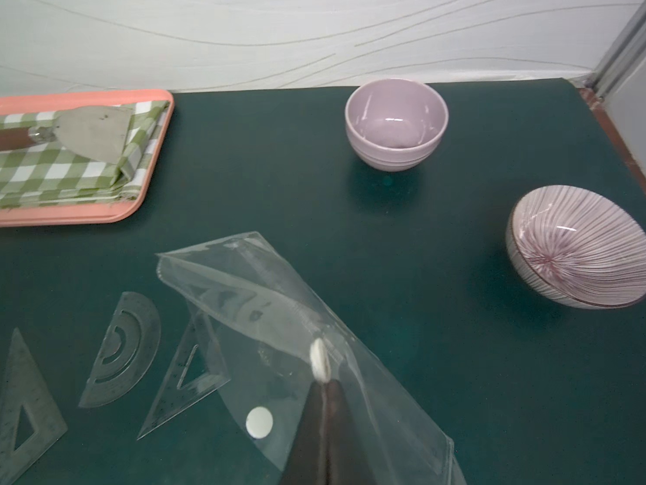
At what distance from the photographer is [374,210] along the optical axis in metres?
0.35

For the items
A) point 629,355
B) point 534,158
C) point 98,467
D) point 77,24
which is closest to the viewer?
point 98,467

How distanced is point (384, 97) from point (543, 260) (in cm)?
25.2

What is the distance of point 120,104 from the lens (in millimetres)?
434

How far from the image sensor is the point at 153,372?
0.28 meters

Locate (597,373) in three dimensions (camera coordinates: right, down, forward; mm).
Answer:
(247, 110, 267)

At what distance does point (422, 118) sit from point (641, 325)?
29.9 centimetres

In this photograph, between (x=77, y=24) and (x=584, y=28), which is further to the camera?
(x=77, y=24)

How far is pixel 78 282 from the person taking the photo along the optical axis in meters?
0.33

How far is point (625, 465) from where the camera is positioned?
0.24m

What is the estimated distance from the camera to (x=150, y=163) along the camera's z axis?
1.271ft

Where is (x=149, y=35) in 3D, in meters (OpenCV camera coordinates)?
(-0.263, -0.292, 0.431)

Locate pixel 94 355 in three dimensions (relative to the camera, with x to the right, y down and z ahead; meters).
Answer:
(-0.224, 0.103, 0.290)

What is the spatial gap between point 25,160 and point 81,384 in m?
0.32

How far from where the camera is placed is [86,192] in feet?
1.22

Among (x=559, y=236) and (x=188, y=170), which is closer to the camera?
(x=559, y=236)

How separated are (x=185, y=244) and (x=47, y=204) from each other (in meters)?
0.20

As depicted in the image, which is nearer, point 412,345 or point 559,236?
point 412,345

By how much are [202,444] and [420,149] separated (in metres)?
0.34

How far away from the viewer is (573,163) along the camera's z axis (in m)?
0.38

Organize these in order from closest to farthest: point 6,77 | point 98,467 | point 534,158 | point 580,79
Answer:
point 98,467 → point 534,158 → point 580,79 → point 6,77

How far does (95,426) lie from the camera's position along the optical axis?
10.34 inches

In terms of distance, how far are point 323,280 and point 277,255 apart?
5.8 cm
